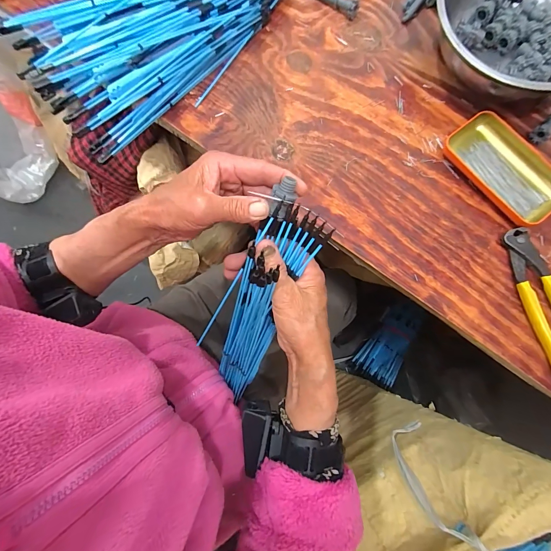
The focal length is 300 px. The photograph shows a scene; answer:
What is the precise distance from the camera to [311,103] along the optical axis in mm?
410

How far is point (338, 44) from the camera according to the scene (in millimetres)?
437

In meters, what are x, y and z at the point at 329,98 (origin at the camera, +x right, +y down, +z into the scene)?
(0.073, -0.236, 0.411)

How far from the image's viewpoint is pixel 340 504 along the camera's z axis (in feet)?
0.794

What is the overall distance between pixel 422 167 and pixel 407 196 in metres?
0.047

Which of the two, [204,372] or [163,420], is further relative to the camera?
[204,372]

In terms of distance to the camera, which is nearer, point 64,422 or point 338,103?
point 64,422

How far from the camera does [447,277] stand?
0.343m

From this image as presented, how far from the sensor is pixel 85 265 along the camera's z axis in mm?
317

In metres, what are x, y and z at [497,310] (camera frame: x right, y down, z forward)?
(0.255, 0.041, 0.331)

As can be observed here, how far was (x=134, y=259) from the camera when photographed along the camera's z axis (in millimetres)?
328

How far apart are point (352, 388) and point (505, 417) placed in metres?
0.414

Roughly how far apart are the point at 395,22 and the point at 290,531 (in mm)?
632

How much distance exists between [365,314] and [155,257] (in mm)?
704

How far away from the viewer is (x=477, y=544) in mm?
324

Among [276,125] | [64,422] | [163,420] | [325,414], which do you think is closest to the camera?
[64,422]

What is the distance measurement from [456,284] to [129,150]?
0.704m

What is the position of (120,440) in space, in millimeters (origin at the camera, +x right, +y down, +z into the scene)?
(-107, 115, 204)

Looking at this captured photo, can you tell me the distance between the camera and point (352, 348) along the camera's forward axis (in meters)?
1.017

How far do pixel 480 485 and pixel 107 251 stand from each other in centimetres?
53.0

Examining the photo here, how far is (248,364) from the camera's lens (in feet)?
1.305

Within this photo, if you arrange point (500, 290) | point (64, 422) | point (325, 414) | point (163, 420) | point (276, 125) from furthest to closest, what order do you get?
point (276, 125)
point (500, 290)
point (325, 414)
point (163, 420)
point (64, 422)

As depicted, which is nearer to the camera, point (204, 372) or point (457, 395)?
point (204, 372)
